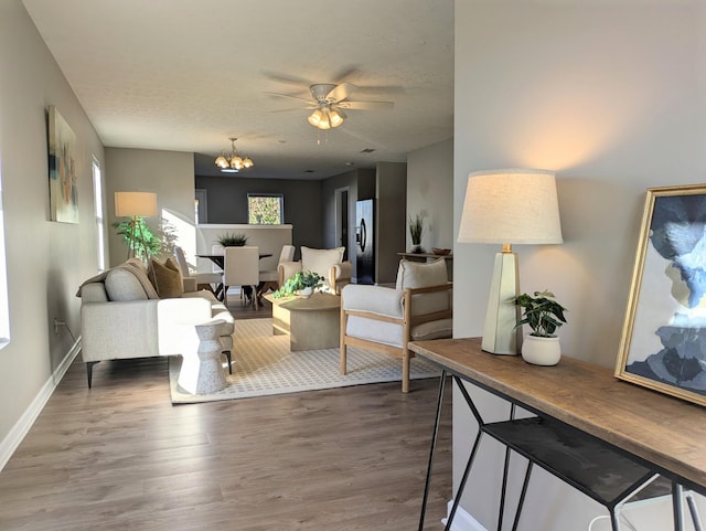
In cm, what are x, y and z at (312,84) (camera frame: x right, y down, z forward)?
(-37, -167, 450)

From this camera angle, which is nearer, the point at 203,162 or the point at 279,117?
the point at 279,117

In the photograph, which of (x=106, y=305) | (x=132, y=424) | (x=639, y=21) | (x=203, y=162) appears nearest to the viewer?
(x=639, y=21)

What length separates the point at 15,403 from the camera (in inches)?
105

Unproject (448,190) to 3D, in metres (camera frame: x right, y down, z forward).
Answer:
(1.47, -1.15, 7.50)

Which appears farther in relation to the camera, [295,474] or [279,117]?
[279,117]

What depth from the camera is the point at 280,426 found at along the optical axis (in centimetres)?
285

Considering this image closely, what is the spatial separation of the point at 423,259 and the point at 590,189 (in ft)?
22.2

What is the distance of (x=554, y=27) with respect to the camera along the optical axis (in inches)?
57.2

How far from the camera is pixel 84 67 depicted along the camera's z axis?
418cm

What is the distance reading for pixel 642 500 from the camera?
3.40ft

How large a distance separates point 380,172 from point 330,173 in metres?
2.48

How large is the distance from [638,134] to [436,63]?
10.3 ft

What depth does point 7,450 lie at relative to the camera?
96.3 inches

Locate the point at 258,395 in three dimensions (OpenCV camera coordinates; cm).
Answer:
(-65, 90, 336)

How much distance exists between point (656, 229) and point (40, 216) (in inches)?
141

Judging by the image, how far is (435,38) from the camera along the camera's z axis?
3.53m

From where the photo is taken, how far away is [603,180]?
1316 millimetres

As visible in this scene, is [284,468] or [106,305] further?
[106,305]

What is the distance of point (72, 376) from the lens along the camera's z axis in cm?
384

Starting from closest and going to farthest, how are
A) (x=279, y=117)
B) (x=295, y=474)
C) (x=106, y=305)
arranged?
(x=295, y=474) → (x=106, y=305) → (x=279, y=117)

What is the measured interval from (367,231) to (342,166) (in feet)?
5.11

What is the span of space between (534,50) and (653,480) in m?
1.25
